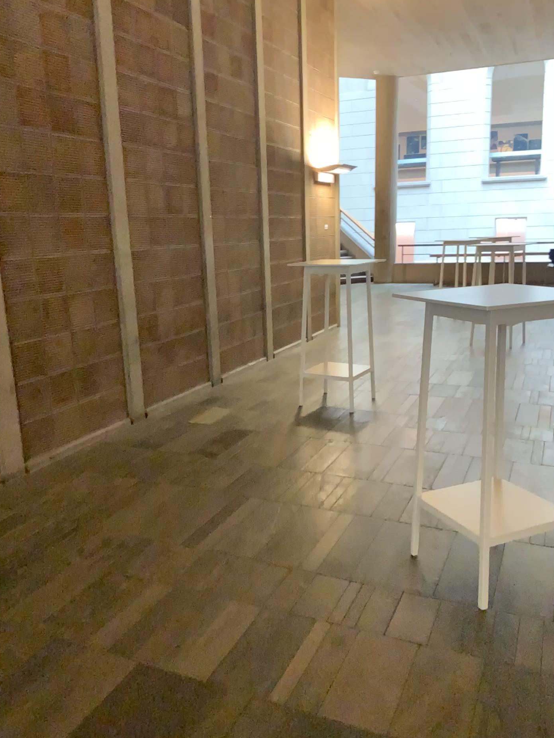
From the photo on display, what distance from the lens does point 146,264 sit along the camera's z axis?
195 inches

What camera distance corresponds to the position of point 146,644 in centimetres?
230

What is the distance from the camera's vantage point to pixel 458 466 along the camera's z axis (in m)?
3.77

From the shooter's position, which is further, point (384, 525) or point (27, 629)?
point (384, 525)

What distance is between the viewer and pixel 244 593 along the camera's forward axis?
260 centimetres

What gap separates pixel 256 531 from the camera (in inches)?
123

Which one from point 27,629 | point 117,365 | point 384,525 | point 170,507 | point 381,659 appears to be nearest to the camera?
point 381,659

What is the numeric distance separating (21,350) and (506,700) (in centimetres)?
314

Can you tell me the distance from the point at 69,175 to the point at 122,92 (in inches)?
37.4

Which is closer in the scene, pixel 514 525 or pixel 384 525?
pixel 514 525

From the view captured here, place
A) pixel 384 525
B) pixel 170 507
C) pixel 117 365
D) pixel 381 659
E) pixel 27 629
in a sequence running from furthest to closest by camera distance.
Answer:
pixel 117 365 → pixel 170 507 → pixel 384 525 → pixel 27 629 → pixel 381 659

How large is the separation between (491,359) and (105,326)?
10.1ft

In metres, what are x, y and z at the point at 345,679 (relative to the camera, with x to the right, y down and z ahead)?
(0.23, 1.03, 2.09)

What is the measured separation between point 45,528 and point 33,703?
1.27 metres

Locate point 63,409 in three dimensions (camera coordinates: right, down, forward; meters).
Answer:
(-1.42, 0.27, 4.23)

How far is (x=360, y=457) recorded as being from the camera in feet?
13.4

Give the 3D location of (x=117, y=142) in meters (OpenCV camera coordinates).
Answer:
(-1.17, -1.66, 4.65)

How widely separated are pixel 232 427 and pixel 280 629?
2391 millimetres

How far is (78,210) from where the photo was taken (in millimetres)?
4268

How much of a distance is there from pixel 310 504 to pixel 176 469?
38.3 inches

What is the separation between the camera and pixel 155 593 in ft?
8.57

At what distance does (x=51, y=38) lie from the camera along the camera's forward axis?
155 inches

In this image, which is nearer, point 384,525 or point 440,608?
point 440,608
